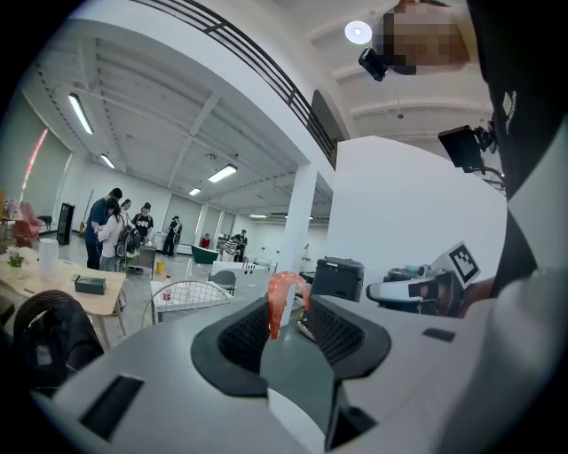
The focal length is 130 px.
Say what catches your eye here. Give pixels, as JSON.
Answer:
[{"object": "shrimp", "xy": [282, 298]}]

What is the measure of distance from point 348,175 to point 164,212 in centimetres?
583.5

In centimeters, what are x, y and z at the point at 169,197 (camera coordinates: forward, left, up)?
(396.7, 428.3, 114.4)

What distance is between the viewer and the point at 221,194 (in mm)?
4370

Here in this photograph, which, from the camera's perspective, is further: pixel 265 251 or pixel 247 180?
pixel 265 251

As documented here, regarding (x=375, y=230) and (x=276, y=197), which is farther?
(x=276, y=197)

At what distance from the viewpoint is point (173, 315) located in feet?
2.246

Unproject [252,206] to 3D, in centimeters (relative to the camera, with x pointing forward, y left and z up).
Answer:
(531.4, 136.8, 89.9)

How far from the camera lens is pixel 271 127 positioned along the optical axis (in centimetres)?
127.1

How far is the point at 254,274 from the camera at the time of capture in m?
3.660

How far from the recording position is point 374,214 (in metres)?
1.991

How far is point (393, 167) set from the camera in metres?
1.893

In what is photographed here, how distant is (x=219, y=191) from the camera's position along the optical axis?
14.120 ft

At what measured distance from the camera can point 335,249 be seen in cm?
225.0

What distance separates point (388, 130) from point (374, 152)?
2957 millimetres

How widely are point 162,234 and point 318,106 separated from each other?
6628mm

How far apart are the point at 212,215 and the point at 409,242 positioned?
6.050 metres

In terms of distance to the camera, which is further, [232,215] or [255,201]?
[232,215]
